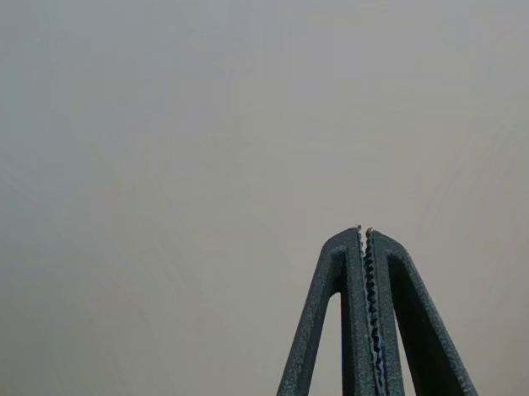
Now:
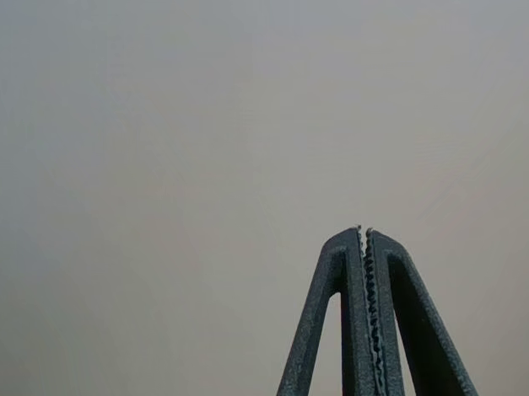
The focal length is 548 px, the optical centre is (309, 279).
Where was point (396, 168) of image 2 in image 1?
[395, 170]
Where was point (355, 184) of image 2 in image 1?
[354, 186]
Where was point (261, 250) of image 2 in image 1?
[260, 252]
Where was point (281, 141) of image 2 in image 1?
[280, 142]
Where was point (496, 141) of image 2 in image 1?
[495, 143]
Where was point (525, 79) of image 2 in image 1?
[524, 81]
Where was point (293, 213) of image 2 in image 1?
[292, 215]
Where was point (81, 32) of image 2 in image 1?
[81, 34]
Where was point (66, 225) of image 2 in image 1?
[66, 227]
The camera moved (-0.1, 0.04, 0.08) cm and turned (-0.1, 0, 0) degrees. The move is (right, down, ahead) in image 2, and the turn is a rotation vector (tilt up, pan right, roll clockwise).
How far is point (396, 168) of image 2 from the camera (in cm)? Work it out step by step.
Match in image 1: (395, 170)
Lens distortion: small
Without the rotation = (395, 170) rotated by (0.1, 0, 0) degrees = (395, 169)
Parallax in x = 395 − 396 = -1 px, too small to triangulate
Estimated depth ≈ 58.3 cm
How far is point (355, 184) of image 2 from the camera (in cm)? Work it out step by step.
Match in image 1: (354, 186)
Lens distortion: small
Without the rotation = (354, 186) rotated by (0.1, 0, 0) degrees = (354, 185)
Parallax in x = 354 − 355 = -1 px, too small to triangulate
Estimated depth ≈ 59.6 cm
